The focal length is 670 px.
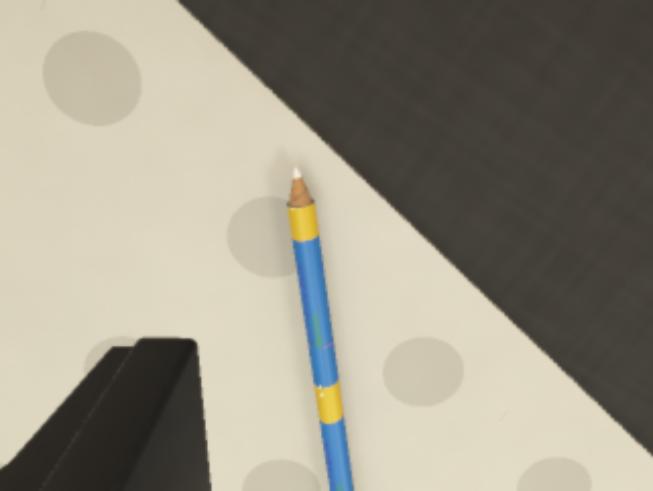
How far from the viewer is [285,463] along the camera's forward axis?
0.713ft

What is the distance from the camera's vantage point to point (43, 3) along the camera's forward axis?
0.16 metres

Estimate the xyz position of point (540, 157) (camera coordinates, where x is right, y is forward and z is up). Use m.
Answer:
(0.057, 0.170, 0.023)

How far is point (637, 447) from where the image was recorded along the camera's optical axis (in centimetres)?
20.5

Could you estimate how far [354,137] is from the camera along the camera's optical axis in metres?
0.17

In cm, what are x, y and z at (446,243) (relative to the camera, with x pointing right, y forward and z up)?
(3.4, 18.3, 0.1)

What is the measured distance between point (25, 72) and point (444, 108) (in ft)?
0.34

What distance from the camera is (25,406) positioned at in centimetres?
21.5

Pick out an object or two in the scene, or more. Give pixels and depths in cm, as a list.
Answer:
- pen (326, 386): 19.5 cm

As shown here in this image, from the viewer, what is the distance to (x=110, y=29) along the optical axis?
0.17 m

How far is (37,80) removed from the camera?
0.17 metres

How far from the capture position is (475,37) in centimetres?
15.9
